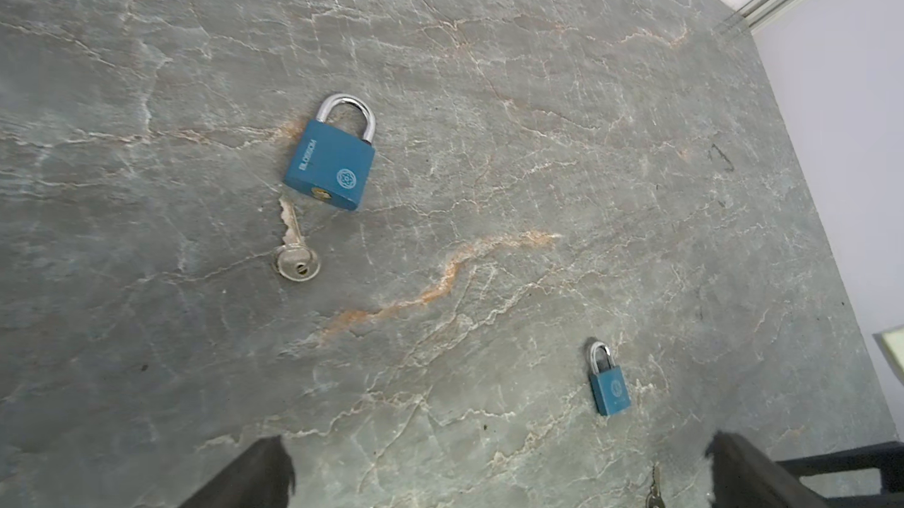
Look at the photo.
- How far is the large padlock located at x=329, y=163 beyond where the jaws currently end, along the gripper axis in cm?
- 14.9 centimetres
- In this wrist-cam shot, is the large padlock located at x=329, y=163 right of the fingers? Write 1 for yes and 0 for no.
- 0
- For the hand to aim right at the large padlock located at x=329, y=163, up or down according to its camera?
- up
